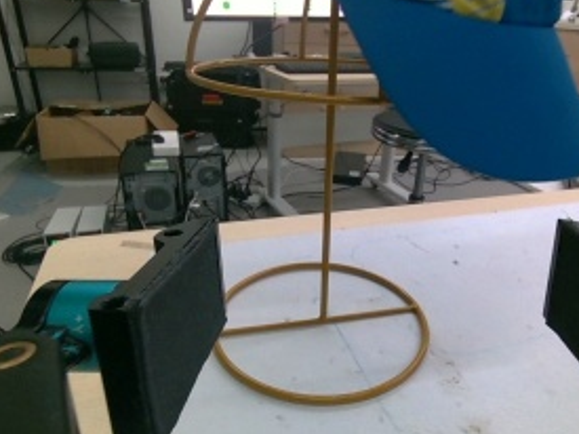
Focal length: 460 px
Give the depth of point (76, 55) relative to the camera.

2.86 meters.

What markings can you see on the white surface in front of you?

It has a few small dark specks and faint brownish stains.

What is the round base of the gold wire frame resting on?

The white tabletop

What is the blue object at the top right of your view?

A cap

